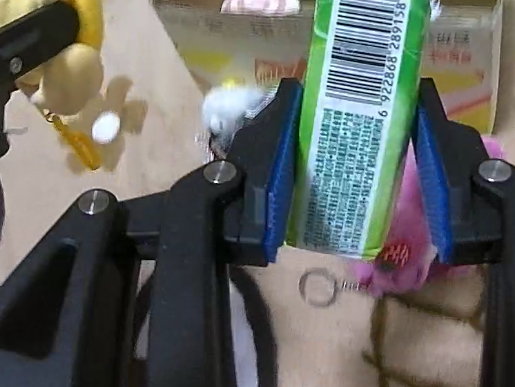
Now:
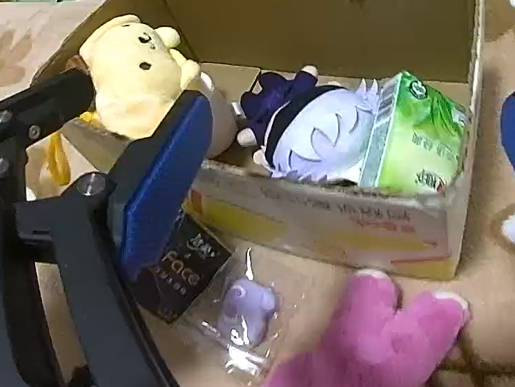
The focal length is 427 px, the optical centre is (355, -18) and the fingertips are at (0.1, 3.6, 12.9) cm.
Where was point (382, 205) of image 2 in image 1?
[451, 29]
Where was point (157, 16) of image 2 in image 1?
out of view
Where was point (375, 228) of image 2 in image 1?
[444, 60]
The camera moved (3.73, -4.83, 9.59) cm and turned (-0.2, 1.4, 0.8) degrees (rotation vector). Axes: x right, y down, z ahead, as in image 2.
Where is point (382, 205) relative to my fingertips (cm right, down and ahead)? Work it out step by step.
In image 1: (451, 29)
Lens distortion: too large to triangulate
Depth ~ 12.5 cm
Right of the camera ~ 0.9 cm
Down from the camera ~ 7.2 cm
From the fingertips = (right, down, depth) - fingertips = (0.9, 7.2, 12.5) - (0.1, 3.6, 12.9) = (0.8, 3.6, -0.4) cm
Is that point where the fingertips would close? no
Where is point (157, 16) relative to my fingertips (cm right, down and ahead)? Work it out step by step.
In image 1: out of view, so can't triangulate
Depth ~ 30.8 cm
Right of the camera ~ -15.6 cm
Down from the camera ~ 2.7 cm
From the fingertips = (right, down, depth) - fingertips = (-15.6, 2.7, 30.8) - (0.1, 3.6, 12.9) = (-15.7, -0.9, 17.9) cm
Is that point where the fingertips would close? no
